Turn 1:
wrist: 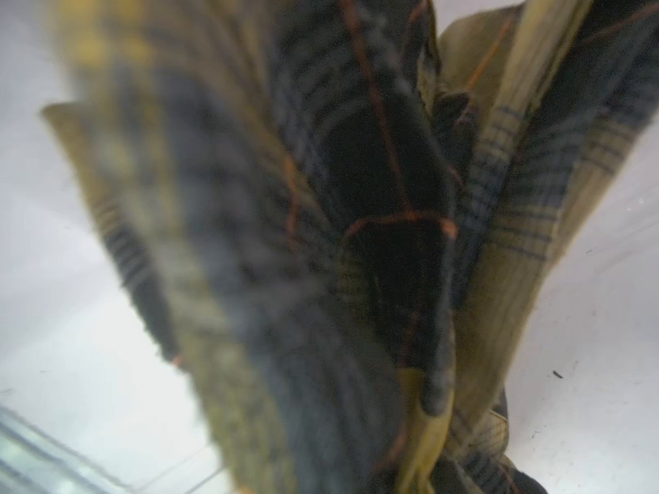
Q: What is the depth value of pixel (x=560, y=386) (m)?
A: 0.157m from the camera.
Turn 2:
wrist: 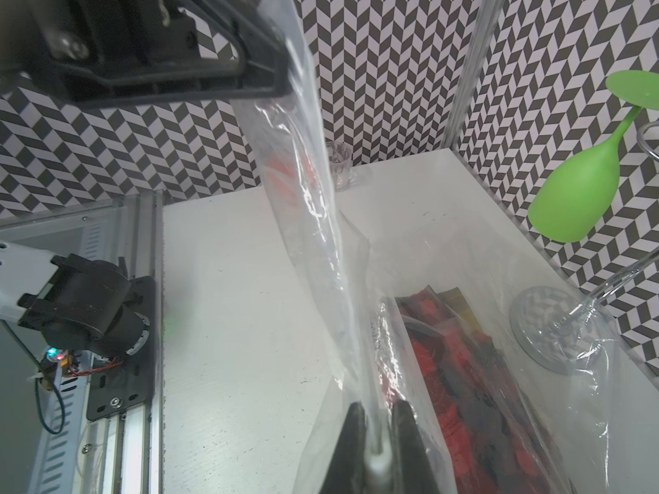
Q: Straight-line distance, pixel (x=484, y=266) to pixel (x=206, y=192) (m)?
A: Roughly 0.629m.
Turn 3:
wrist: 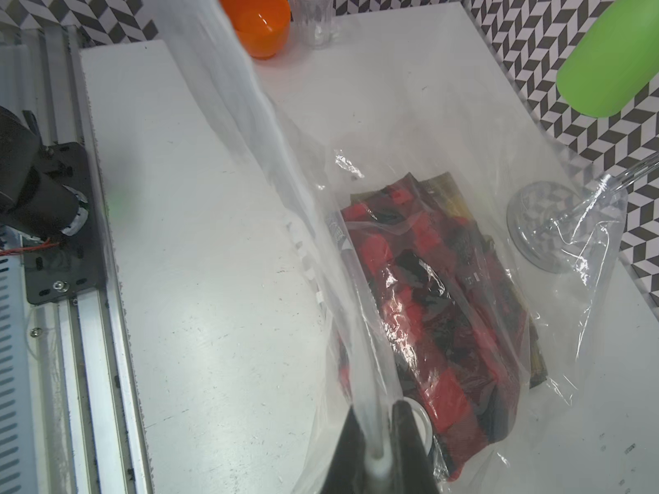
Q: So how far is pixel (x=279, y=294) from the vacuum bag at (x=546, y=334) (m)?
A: About 0.388m, straight-line.
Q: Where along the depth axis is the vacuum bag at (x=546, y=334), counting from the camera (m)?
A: The vacuum bag at (x=546, y=334) sits about 0.379m away.
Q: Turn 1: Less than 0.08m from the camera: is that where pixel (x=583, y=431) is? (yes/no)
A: no
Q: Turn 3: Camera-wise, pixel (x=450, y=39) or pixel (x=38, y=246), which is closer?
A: I'd say pixel (x=38, y=246).
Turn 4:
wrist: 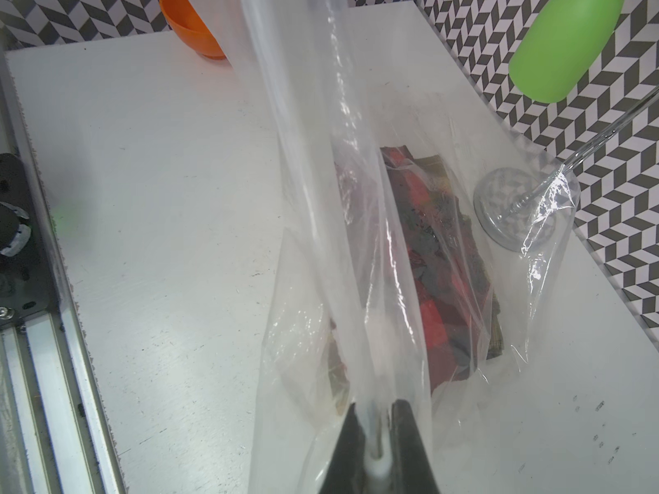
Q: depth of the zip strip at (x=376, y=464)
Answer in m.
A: About 0.067m from the camera.
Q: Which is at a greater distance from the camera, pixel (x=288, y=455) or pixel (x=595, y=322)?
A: It's pixel (x=595, y=322).
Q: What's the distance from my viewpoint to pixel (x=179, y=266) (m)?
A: Approximately 0.365m.
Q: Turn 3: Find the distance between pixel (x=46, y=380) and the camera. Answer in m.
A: It's roughly 0.324m from the lens.
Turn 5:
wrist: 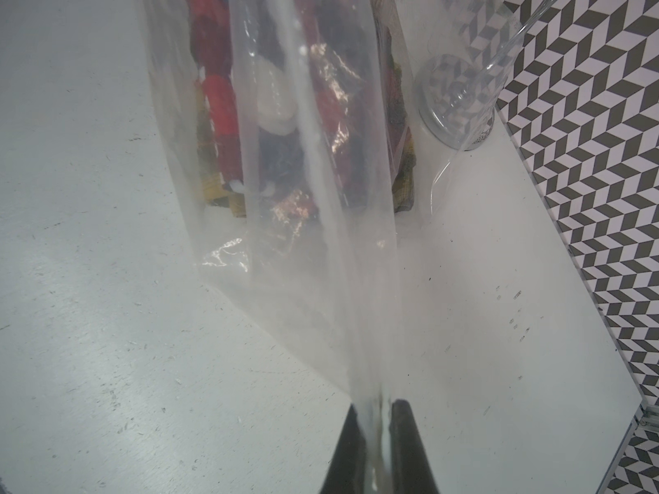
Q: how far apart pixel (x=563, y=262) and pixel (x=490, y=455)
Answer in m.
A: They're about 0.342m apart.
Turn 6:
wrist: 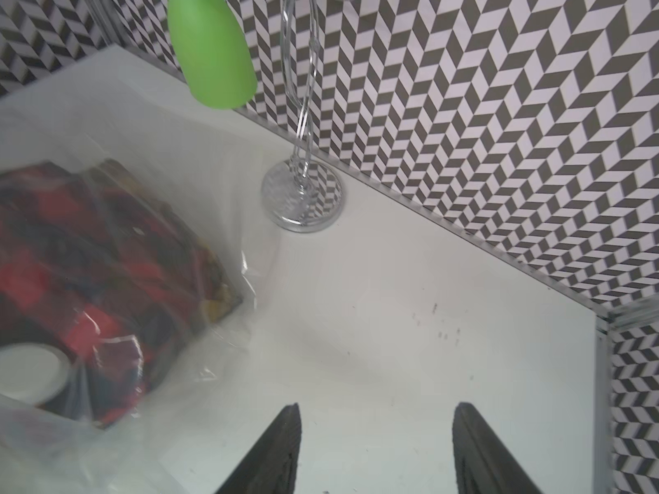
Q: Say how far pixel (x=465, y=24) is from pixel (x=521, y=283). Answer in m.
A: Around 0.435m.
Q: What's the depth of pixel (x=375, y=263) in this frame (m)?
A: Roughly 0.494m.
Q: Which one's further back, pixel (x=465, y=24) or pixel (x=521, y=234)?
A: The more distant is pixel (x=521, y=234).
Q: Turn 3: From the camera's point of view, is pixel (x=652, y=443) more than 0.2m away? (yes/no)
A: yes
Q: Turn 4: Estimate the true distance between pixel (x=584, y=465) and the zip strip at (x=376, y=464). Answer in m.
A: ~0.481m
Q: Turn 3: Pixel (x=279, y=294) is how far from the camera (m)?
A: Close to 0.372m.
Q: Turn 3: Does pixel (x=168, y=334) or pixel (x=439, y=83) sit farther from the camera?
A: Pixel (x=439, y=83) is further away.
